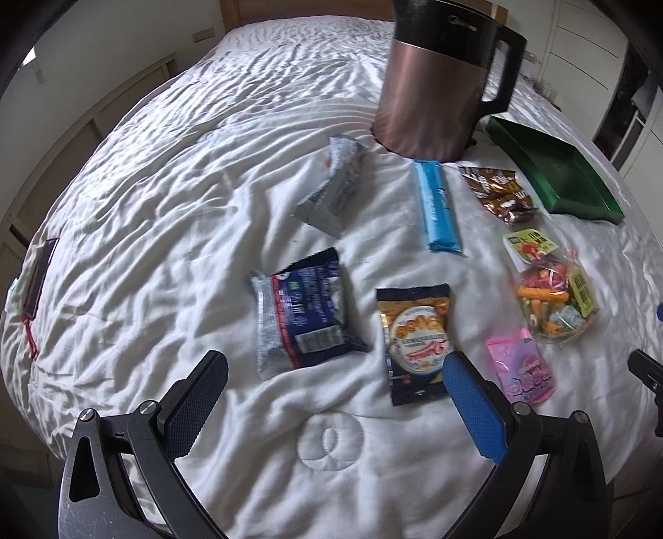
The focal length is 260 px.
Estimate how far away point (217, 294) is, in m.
0.191
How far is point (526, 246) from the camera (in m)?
0.192
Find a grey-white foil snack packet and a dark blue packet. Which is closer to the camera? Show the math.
Grey-white foil snack packet: at (321, 208), depth ~ 21.9 cm
Dark blue packet: at (302, 330), depth ~ 17.0 cm
Comparison: 17.0 < 21.9
Answer: dark blue packet
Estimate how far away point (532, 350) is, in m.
0.159
